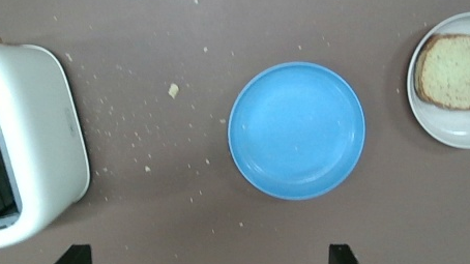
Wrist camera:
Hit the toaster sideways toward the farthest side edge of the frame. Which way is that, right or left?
right
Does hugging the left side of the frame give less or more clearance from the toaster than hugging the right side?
less
